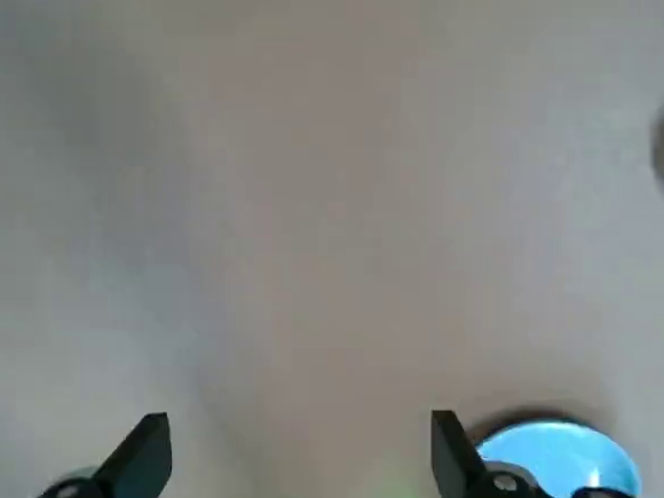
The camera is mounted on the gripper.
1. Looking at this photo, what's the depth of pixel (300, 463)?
Roughly 56.7 cm.
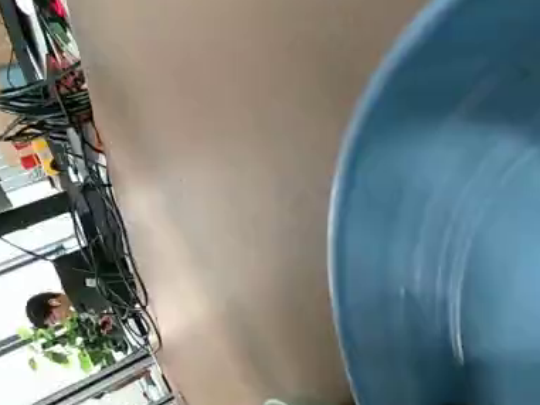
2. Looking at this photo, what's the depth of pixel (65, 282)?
Roughly 108.9 cm.
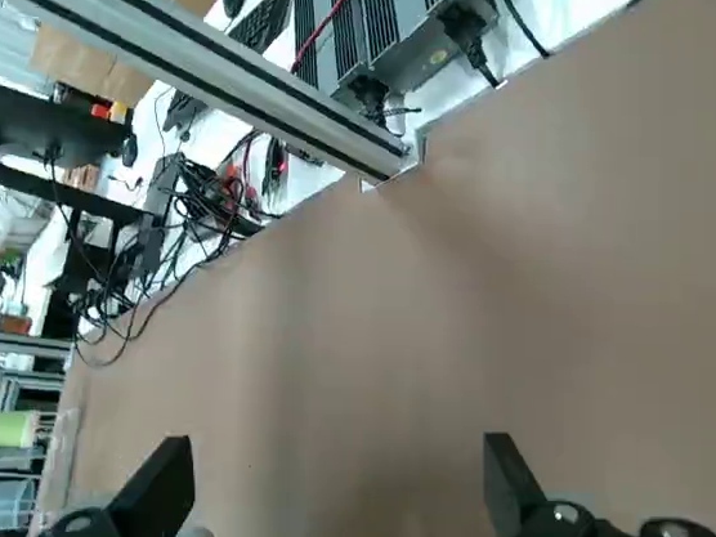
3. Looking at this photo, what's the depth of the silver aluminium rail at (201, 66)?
Roughly 33.9 cm.
